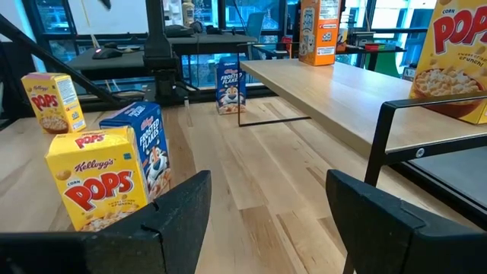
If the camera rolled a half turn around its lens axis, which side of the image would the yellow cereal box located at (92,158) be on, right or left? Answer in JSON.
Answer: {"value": "right"}
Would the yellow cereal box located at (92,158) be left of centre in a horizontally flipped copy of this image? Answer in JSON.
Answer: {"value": "no"}
